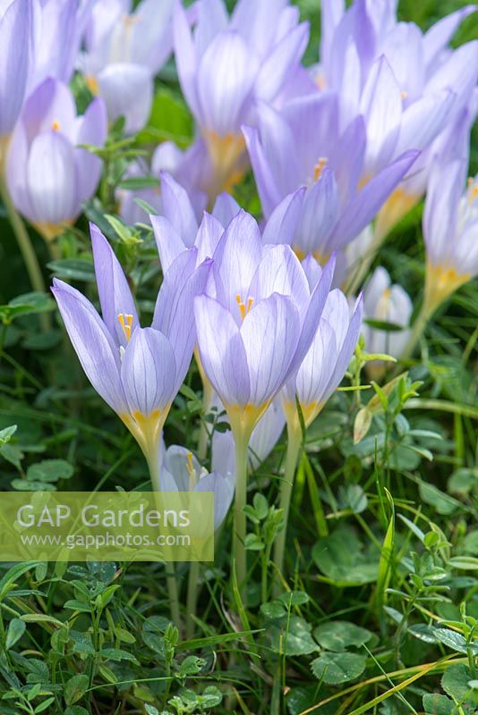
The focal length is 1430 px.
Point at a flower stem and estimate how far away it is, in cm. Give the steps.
Pixel: (240, 512)
Opposite edges: (240, 435), (243, 601)
Apparent size = √((243 - 240)² + (601 - 435)²) = 166 px
Real size ≈ 4.0 cm
Distance from the camera = focal length · real size / apparent size = 1430 · 4.0 / 166 = 34.5 cm
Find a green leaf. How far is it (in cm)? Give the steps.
Pixel: (345, 559)
Opposite edges: (320, 541), (375, 580)
Apparent size = √((375 - 320)² + (580 - 541)²) = 67 px
Real size ≈ 1.8 cm
Distance from the camera = focal length · real size / apparent size = 1430 · 1.8 / 67 = 38.4 cm
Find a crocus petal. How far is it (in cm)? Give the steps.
Pixel: (181, 307)
Opposite edges: (175, 388), (190, 248)
Apparent size = √((190 - 175)² + (388 - 248)²) = 141 px
Real size ≈ 3.2 cm
Distance from the camera = focal length · real size / apparent size = 1430 · 3.2 / 141 = 32.5 cm
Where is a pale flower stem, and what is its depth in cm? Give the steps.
Pixel: (169, 567)
Opposite edges: (153, 445), (180, 631)
Apparent size = √((180 - 153)² + (631 - 445)²) = 188 px
Real size ≈ 4.5 cm
Distance from the camera = focal length · real size / apparent size = 1430 · 4.5 / 188 = 34.2 cm
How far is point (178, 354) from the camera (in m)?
0.33
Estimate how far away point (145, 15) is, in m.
0.48
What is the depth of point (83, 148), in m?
0.42
